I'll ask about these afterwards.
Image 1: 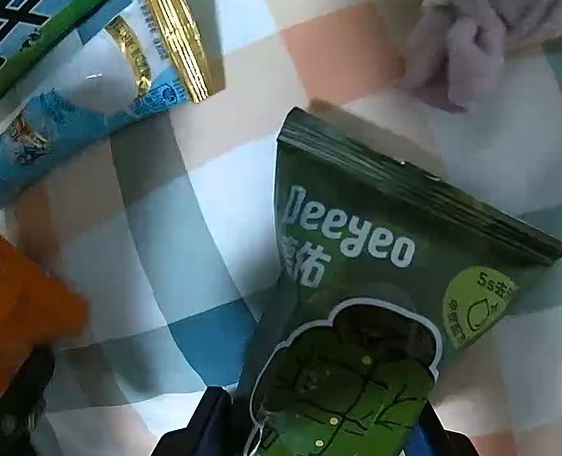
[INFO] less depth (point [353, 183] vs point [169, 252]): Point [353, 183].
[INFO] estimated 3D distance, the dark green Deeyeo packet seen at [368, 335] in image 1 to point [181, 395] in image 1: 6.3 cm.
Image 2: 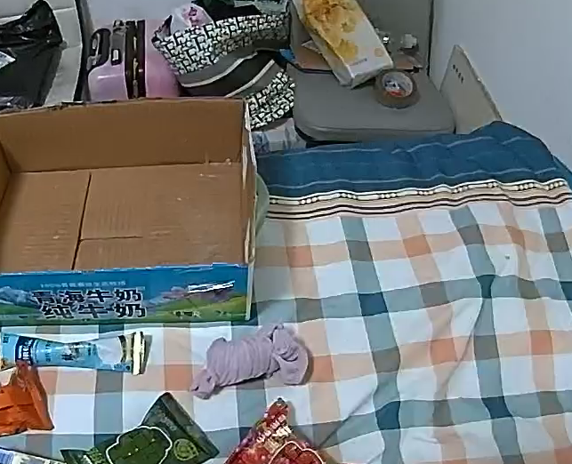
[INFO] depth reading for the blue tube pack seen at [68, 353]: 56.9 cm.
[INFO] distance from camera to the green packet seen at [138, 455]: 50.6 cm.
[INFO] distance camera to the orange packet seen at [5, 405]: 50.2 cm.
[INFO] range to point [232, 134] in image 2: 73.3 cm.
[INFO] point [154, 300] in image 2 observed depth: 56.1 cm.
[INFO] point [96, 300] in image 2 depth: 55.2 cm.
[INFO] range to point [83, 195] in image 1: 11.2 cm.
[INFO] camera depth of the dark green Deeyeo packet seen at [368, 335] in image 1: 8.3 cm.
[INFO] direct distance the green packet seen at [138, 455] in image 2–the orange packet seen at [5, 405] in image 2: 15.3 cm.
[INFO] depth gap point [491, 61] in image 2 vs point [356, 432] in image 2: 60.0 cm.
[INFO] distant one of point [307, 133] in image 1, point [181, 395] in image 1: Point [181, 395] in image 1.
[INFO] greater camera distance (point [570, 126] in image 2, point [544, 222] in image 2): Point [570, 126] in image 2.
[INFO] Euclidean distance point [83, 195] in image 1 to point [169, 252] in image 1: 3.6 cm.
